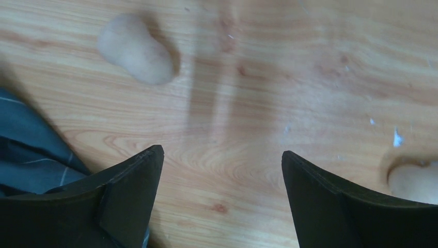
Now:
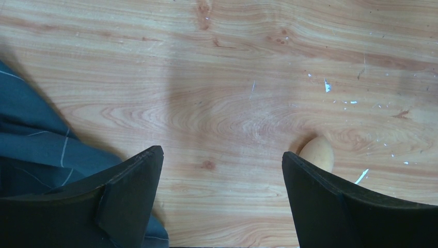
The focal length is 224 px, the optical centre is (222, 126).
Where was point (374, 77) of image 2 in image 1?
out of view
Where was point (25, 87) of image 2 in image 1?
[24, 111]
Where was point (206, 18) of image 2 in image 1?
[229, 36]
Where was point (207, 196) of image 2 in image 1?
[216, 237]
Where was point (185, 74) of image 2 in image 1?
[197, 107]
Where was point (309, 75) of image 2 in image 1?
[372, 121]
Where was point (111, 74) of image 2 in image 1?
[112, 100]
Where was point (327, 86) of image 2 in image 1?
[398, 138]
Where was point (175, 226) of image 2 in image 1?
out of view
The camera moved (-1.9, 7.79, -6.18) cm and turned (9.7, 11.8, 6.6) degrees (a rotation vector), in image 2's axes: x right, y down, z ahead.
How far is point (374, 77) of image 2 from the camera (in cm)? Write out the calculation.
In image 1: out of view, so can't triangulate
Depth ~ 27.6 cm
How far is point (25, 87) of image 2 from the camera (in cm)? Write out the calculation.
In image 1: (24, 111)
Lens distortion: small
Corrected for the turn = (24, 111) rotated by (-9.7, -11.8, -6.6) degrees = (-80, 182)
Disparity in x = -80 - 25 = -105 px
Pixels from centre = -80 - 222 = -302 px
Depth = (focal length * move right - pixels from centre * move ahead) / disparity = (224 * (-1.9) - (-302) * (-6.18)) / (-105) = (-425.6 - 1866.36) / (-105) = -2291.96 / (-105) = 21.8 cm
